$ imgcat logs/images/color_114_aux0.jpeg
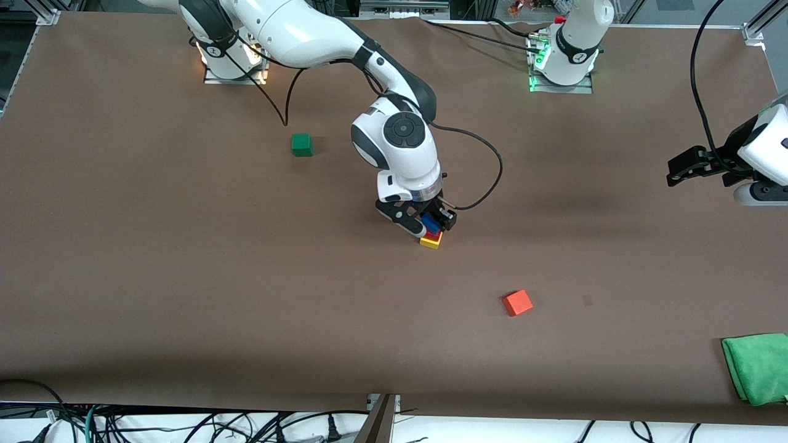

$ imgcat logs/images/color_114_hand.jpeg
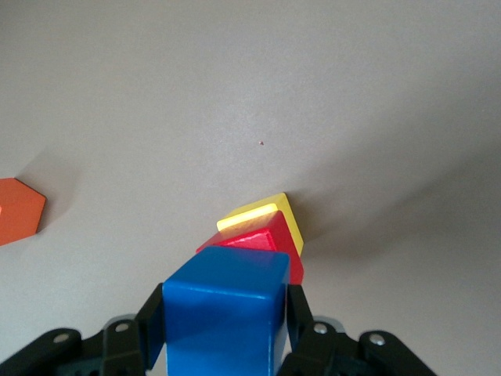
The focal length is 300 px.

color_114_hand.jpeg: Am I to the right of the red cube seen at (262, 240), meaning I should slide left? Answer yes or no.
No
